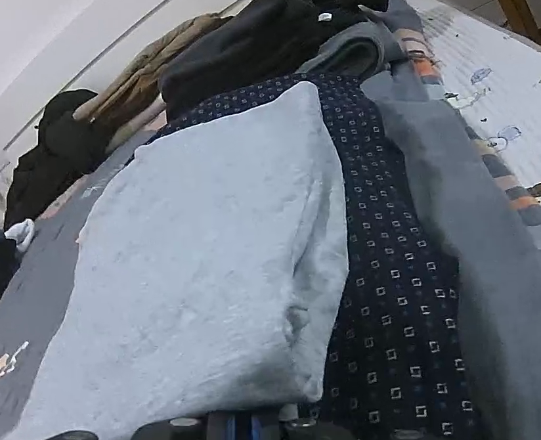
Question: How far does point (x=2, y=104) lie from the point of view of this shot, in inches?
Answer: 69.0 in

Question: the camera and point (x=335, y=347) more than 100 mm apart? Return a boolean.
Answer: true

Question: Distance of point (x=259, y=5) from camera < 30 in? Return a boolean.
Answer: true

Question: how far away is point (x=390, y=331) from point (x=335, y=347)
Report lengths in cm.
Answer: 2.4 cm

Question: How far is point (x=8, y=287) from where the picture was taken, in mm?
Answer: 1015 mm

